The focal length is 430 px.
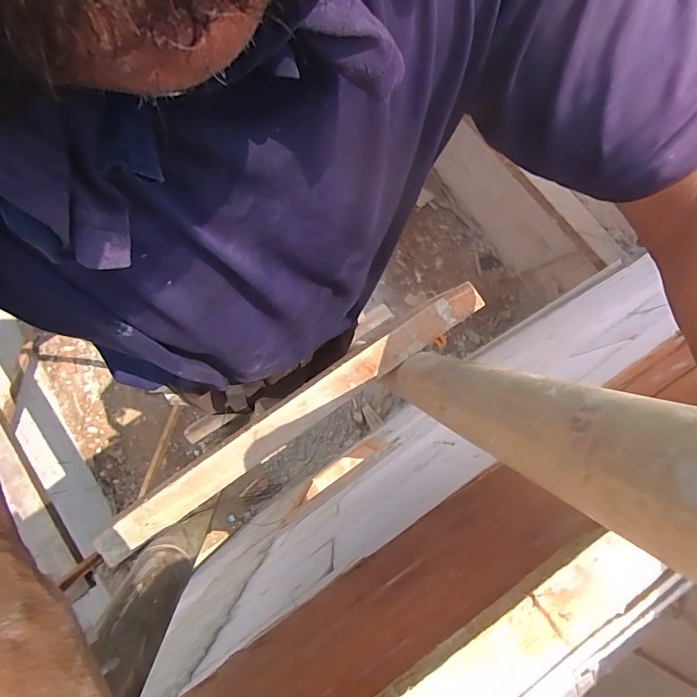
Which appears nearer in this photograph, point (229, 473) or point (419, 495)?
point (229, 473)

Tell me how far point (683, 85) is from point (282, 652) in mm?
496

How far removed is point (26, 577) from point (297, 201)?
0.241 meters

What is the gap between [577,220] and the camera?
227.7cm

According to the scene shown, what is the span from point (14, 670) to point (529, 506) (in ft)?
1.063

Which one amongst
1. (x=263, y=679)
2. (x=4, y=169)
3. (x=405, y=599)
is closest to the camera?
(x=4, y=169)

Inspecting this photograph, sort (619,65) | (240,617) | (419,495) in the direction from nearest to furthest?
(619,65), (419,495), (240,617)

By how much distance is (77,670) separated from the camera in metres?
0.186

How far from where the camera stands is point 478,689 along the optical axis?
0.612 ft

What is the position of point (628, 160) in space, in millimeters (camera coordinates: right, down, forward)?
(153, -103, 234)

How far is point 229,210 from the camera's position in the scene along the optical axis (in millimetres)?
227

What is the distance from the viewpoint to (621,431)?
17.0 cm

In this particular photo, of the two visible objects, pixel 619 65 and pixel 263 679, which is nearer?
pixel 619 65

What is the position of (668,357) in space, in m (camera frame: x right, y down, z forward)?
(0.333, 0.010, 0.448)

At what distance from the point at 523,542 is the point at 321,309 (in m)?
0.266

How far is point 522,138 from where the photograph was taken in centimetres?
26.6

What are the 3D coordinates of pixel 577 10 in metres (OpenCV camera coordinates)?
(0.110, -0.163, 0.206)

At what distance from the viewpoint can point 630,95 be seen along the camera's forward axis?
0.219 m

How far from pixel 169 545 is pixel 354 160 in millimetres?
391

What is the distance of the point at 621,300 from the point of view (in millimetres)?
1789

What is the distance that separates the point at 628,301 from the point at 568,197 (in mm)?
853

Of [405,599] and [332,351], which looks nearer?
[405,599]

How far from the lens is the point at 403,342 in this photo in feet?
1.601
